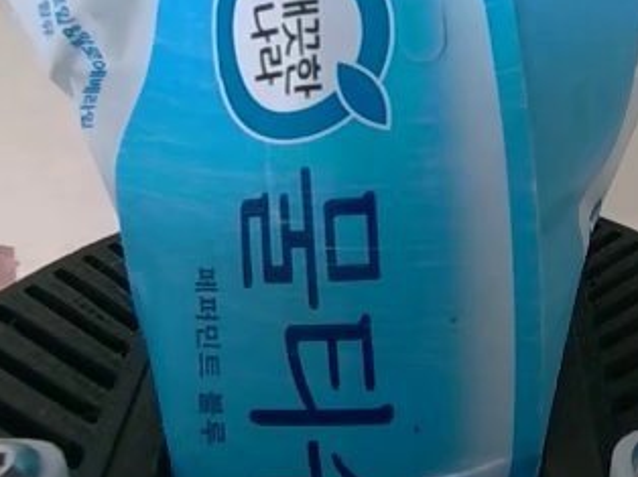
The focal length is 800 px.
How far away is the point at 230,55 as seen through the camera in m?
0.069

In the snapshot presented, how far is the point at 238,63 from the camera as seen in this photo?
0.226 ft

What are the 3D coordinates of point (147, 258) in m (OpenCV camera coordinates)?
(-0.015, 0.002, 0.076)

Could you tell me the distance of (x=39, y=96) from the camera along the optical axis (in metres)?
0.195

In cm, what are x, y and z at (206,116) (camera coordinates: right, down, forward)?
(-1.0, -1.1, 7.1)

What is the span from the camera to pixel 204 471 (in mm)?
80

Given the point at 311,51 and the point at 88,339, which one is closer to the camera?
the point at 311,51

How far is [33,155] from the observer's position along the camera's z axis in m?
0.199

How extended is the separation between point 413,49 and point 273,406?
3.5 centimetres

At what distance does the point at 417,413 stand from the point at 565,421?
14 millimetres

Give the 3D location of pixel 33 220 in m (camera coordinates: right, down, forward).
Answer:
(-0.067, -0.005, 0.202)

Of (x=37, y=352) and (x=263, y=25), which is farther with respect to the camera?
(x=37, y=352)

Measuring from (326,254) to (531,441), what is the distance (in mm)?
28

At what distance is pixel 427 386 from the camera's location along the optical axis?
7.5 cm

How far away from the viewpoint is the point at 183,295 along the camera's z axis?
7.6 cm

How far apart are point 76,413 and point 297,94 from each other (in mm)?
39

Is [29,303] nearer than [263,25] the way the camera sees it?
No

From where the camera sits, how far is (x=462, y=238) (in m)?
0.072

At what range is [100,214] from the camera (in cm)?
19.9
